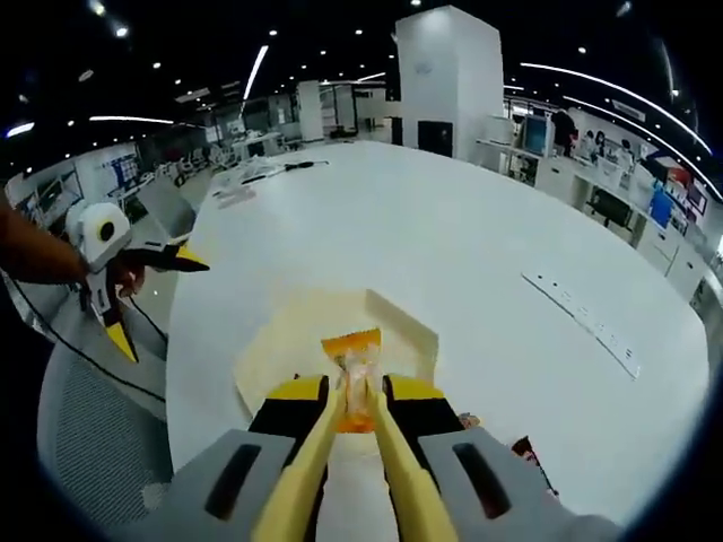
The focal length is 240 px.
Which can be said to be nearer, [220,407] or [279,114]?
[220,407]

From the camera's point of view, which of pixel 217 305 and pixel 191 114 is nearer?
pixel 217 305

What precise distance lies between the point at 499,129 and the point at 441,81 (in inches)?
35.59

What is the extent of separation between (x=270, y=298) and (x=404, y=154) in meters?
1.105

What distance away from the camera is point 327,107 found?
206.87 inches

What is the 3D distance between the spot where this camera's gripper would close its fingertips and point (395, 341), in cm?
14.5

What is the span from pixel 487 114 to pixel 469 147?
0.599 metres

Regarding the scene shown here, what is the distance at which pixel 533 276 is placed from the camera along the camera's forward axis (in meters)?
0.338

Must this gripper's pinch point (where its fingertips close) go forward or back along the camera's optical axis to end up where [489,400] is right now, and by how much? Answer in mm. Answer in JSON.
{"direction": "forward", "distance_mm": 70}

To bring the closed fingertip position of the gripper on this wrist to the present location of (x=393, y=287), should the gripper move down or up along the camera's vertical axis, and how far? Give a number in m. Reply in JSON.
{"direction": "up", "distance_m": 0.034}

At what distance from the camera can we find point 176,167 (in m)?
4.502

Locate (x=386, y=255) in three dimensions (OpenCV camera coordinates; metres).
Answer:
(0.051, -0.030, 0.415)

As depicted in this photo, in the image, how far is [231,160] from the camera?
4.714 m

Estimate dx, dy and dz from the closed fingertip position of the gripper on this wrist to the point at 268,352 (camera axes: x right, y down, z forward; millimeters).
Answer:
(-115, 38, 126)

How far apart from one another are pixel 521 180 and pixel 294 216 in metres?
3.120

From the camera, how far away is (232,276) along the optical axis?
0.403m

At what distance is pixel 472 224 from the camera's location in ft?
1.610

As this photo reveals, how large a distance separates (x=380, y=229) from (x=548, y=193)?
207.9cm

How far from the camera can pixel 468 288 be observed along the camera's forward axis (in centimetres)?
33.5

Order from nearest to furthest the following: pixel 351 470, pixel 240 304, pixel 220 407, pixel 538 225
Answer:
pixel 351 470, pixel 220 407, pixel 240 304, pixel 538 225

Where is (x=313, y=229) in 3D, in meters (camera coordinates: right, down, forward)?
(-0.097, -0.094, 0.514)

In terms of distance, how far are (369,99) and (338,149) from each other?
17.775 feet

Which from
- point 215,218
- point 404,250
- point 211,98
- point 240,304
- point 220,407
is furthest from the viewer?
point 211,98

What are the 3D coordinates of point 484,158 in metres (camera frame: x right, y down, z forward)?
(1.615, -1.458, 2.491)

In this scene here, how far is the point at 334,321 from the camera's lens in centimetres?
30.1

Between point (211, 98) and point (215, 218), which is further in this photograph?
point (211, 98)

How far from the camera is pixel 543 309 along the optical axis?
279 millimetres
